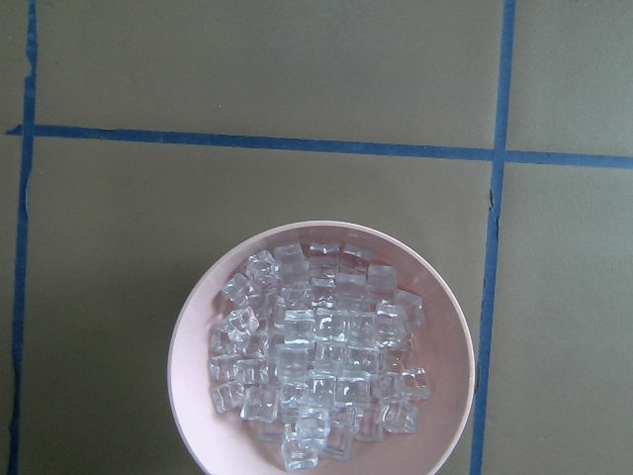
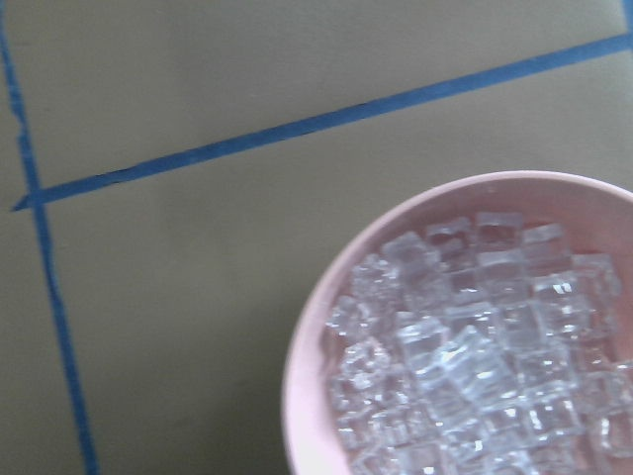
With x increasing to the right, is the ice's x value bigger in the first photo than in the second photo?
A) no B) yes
A) no
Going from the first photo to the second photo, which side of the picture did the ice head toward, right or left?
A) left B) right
B) right
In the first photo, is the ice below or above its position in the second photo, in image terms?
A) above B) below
B) below
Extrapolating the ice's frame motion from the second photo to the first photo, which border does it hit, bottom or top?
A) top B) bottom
B) bottom
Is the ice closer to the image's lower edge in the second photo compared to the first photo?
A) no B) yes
A) no
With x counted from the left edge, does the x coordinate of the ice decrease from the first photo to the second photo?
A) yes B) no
B) no
